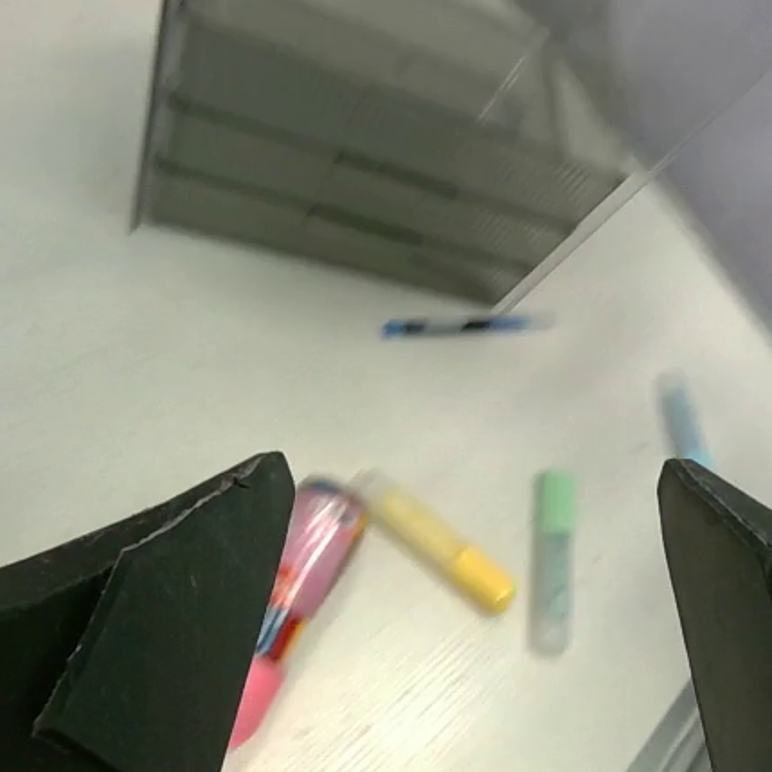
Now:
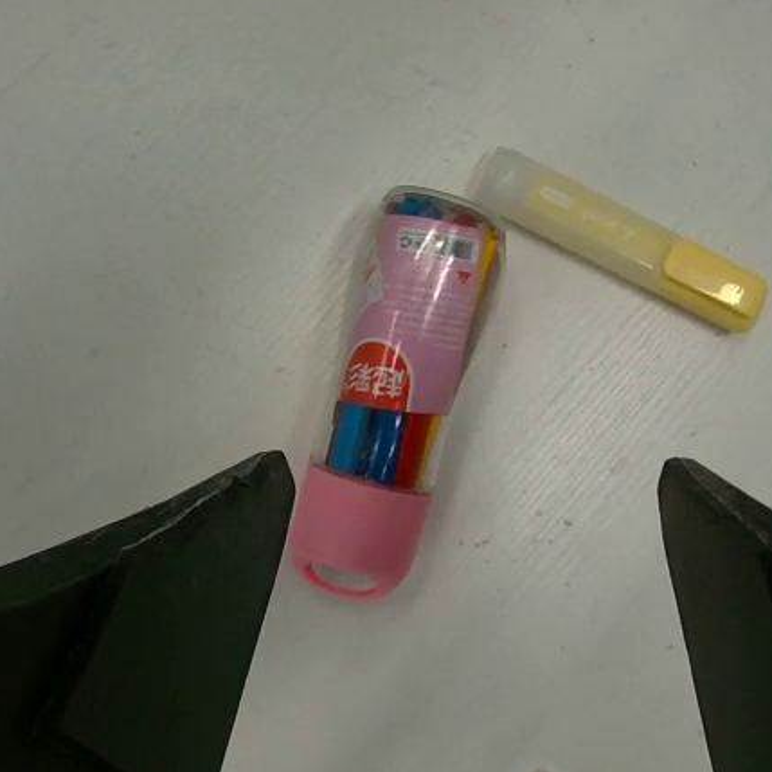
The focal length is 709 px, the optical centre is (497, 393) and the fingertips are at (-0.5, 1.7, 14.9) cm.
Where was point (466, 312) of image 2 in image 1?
[338, 558]
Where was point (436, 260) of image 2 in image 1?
[330, 520]
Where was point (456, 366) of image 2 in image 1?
[323, 590]
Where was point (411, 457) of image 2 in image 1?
[282, 641]
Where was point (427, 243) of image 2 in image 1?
[327, 509]
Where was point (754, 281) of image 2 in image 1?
[509, 581]
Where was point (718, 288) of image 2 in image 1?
[488, 579]
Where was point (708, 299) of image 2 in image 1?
[481, 585]
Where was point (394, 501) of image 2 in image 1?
[265, 667]
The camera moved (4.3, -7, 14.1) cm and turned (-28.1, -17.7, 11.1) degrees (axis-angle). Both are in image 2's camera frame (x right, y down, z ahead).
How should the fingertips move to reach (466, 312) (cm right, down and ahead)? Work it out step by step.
In image 1: (338, 558)
Lens distortion: small
With the camera's turn undone = (338, 558) rotated by (28.1, 17.7, -11.1) degrees = (563, 208)
Shift in y = 208 − 312 = -104 px
Pixels from centre = 208 − 393 = -185 px
Depth = (focal length × move down − pixels from centre × move ahead) / shift = (709 × (-7) − (-185) × 14.1) / (-104) = (-4963 − (-2608.5)) / (-104) = -2354.5 / (-104) = 22.6 cm
Right of the camera = (x − centre x) × depth / focal length = (466 − 497) × 22.6 / 709 = -1.0 cm
Down from the camera = (y − centre y) × depth / focal length = (312 − 393) × 22.6 / 709 = -2.6 cm
Offset = (right, down, depth) − fingertips = (-1.0, -2.6, 22.6) − (-0.5, 1.7, 14.9) = (-0.5, -4.3, 7.7) cm
Between the fingers? no
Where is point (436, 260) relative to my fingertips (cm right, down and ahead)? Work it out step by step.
In image 1: (330, 520)
Lens distortion: small
With the camera's turn undone = (330, 520) rotated by (28.1, 17.7, -11.1) degrees = (547, 173)
Shift in x = 547 − 436 = 111 px
Pixels from centre = 547 − 497 = 50 px
Depth = (focal length × move right − pixels from centre × move ahead) / shift = (709 × 4.3 − 50 × 14.1) / 111 = (3048.7 − 705) / 111 = 2343.7 / 111 = 21.1 cm
Right of the camera = (x − centre x) × depth / focal length = (436 − 497) × 21.1 / 709 = -1.8 cm
Down from the camera = (y − centre y) × depth / focal length = (260 − 393) × 21.1 / 709 = -4.0 cm
Offset = (right, down, depth) − fingertips = (-1.8, -4.0, 21.1) − (-0.5, 1.7, 14.9) = (-1.3, -5.7, 6.2) cm
Between the fingers? no
